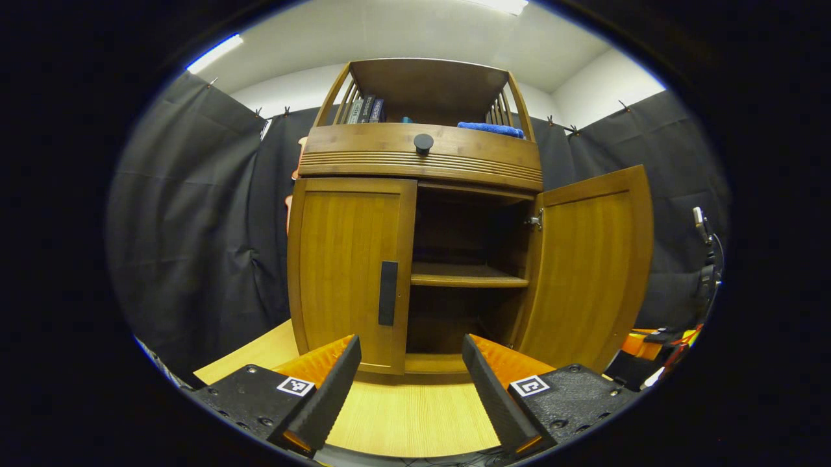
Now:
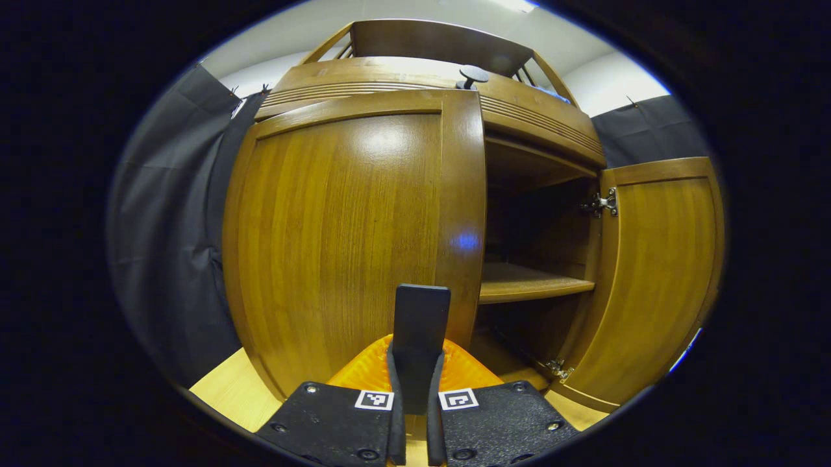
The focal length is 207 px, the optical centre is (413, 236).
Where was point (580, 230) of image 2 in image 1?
[524, 240]
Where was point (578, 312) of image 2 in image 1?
[521, 304]
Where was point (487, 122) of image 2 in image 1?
[433, 176]
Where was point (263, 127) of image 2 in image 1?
[308, 183]
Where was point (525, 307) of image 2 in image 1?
[495, 299]
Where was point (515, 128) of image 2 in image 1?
[455, 177]
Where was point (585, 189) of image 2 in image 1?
[527, 209]
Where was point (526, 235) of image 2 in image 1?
[498, 243]
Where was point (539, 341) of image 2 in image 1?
[501, 327]
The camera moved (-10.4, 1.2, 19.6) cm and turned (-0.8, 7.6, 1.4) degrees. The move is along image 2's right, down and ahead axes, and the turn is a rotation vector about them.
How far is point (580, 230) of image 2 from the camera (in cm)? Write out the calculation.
Match in image 1: (524, 240)
Lens distortion: too large to triangulate
Depth by eye ≈ 29.9 cm
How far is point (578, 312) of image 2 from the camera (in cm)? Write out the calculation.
Match in image 1: (521, 304)
Lens distortion: too large to triangulate
Depth by eye ≈ 27.7 cm
